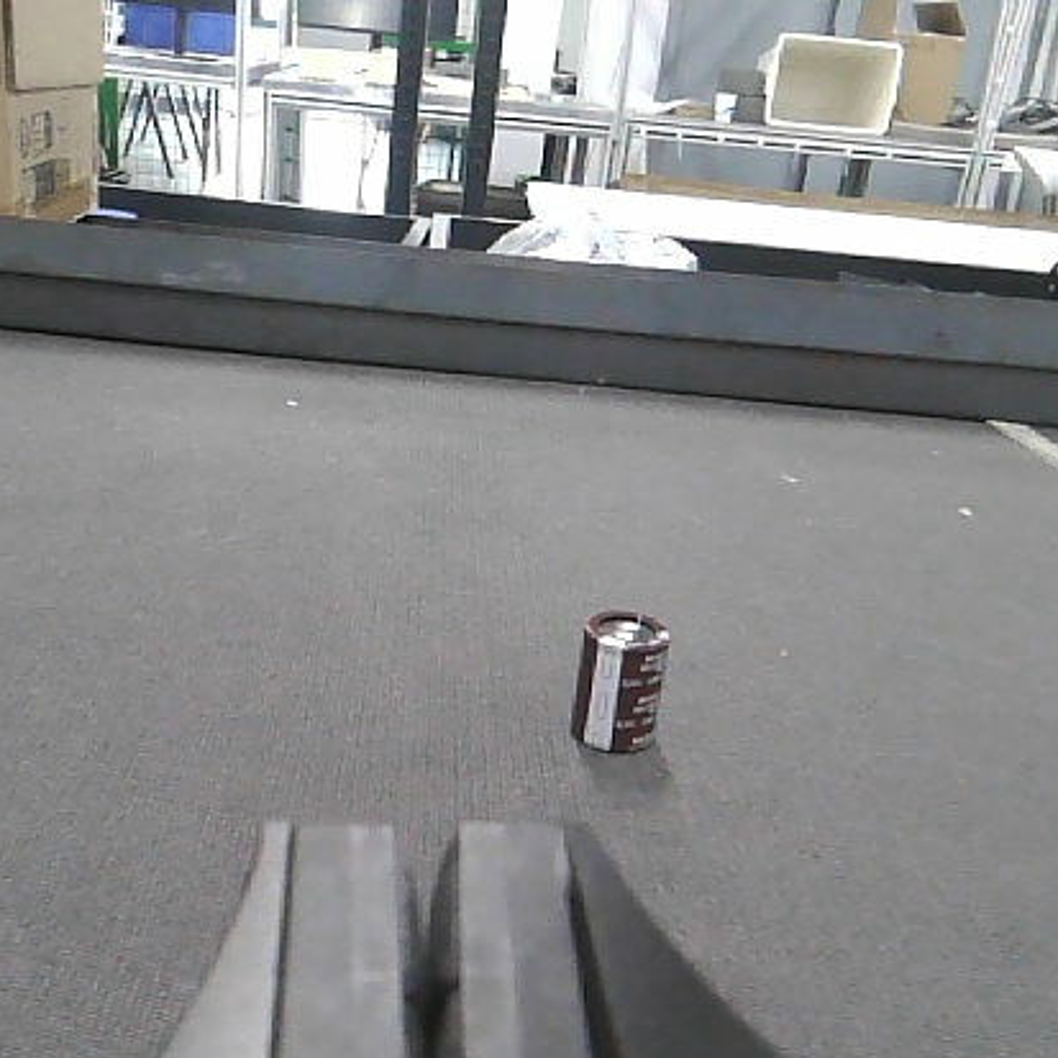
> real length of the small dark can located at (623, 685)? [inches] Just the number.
1.9
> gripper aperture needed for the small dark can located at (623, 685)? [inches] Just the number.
1.1
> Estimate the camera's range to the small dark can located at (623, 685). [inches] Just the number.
17.0
